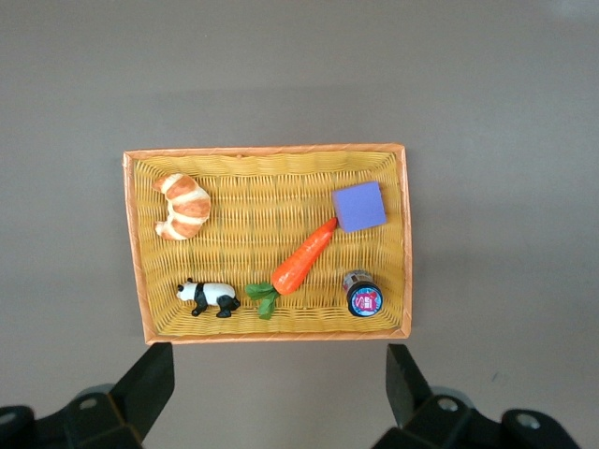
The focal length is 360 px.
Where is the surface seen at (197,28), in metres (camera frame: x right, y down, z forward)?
(-0.158, -0.302, 0.543)

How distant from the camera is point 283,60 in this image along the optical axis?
550 mm

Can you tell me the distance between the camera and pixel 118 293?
58.9cm

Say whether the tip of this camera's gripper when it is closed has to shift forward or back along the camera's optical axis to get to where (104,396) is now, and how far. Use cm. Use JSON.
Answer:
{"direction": "back", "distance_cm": 5.5}

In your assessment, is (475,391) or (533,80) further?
(475,391)

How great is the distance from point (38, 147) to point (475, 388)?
0.81m

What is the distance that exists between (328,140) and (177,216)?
0.26 metres

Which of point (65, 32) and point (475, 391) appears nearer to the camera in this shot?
point (65, 32)

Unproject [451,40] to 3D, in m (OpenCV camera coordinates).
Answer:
(0.228, -0.287, 0.549)

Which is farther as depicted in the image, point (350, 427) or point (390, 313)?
point (350, 427)

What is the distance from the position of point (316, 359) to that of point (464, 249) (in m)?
0.30

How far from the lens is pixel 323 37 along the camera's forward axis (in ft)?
1.79

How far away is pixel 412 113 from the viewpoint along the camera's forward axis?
1.841 ft

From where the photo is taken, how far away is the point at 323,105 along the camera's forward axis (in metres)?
0.56

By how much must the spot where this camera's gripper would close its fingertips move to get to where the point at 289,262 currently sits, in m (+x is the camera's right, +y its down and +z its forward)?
(-0.009, -0.011, 0.386)

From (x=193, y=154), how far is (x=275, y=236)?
174 millimetres

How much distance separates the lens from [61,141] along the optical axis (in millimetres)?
560

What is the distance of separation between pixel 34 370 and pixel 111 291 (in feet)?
0.64

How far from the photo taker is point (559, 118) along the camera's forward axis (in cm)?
56.4

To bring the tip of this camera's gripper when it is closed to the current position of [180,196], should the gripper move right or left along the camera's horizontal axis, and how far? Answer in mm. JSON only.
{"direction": "left", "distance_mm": 165}

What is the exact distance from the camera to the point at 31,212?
1.877 feet

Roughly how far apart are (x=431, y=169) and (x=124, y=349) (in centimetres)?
58.3

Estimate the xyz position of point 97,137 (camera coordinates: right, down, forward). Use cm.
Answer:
(-31.9, -14.1, 56.0)

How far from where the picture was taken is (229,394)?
24.11 inches

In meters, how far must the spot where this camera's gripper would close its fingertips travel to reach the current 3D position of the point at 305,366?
0.47
